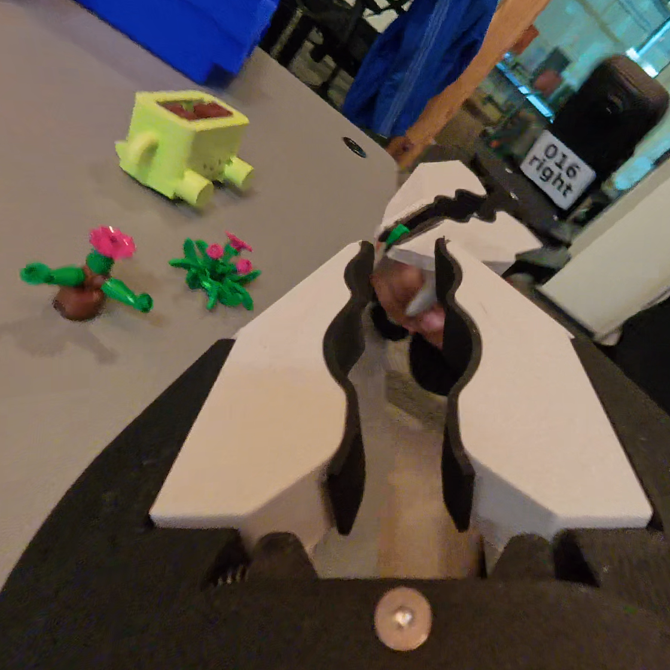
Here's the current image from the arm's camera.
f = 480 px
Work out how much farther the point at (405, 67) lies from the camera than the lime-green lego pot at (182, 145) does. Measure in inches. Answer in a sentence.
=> The point at (405, 67) sits deeper in the scene than the lime-green lego pot at (182, 145), by 58.7 inches.
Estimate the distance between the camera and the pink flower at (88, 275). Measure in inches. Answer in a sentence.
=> The pink flower at (88, 275) has a depth from the camera of 7.5 inches.
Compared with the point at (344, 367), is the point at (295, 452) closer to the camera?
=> yep
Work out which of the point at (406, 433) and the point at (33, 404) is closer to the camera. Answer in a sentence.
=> Between the point at (33, 404) and the point at (406, 433), the nearer to the camera turns out to be the point at (33, 404).
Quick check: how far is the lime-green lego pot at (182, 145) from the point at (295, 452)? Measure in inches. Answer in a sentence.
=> The lime-green lego pot at (182, 145) and the point at (295, 452) are 8.8 inches apart.
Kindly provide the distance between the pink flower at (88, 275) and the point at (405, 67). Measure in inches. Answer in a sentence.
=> Going straight from the pink flower at (88, 275) to the point at (405, 67) covers 74.5 inches.
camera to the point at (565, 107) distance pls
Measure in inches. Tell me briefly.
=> The depth of the point at (565, 107) is 9.2 inches.
